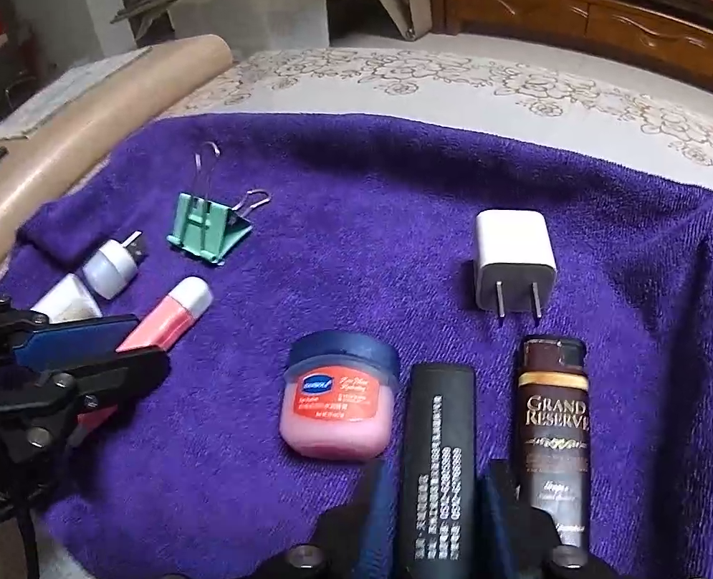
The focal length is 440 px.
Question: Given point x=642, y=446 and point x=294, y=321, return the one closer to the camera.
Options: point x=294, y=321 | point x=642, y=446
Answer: point x=642, y=446

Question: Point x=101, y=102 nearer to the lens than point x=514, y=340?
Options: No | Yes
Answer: No

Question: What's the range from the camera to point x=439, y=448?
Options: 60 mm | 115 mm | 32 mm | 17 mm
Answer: 115 mm

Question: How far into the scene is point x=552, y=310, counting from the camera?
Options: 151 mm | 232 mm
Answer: 151 mm

